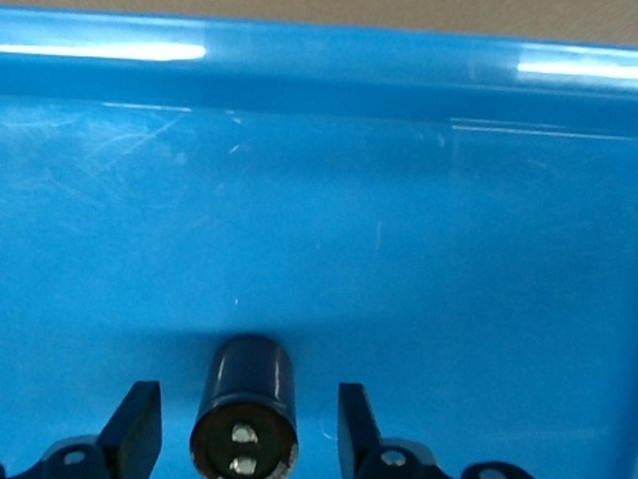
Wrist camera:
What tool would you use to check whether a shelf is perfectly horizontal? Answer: A spirit level.
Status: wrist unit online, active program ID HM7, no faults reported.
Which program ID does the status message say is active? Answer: The active program ID is HM7.
The surface at 552,310 to the tiny black round capacitor seen at 246,413, how far? Answer: 11.7 centimeters
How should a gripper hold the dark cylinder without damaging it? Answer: Gently, by its sides, away from the metal contacts.
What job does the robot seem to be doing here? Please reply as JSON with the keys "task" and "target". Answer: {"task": "picking up or placing an object", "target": "dark cylinder with two metal contacts"}
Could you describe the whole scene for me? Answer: A glossy blue surface with a raised rim fills most of the view, with some scratches and bright reflections on it. A dark cylinder with two metal contacts on its end sits near the bottom, between two black gripper fingers. A strip of brown surface shows along the top.
The blue plastic tray seen at 414,248 closer than the tiny black round capacitor seen at 246,413? Answer: no
I want to know how far the surface at 552,310 is from the camera. Answer: 19.6 centimeters
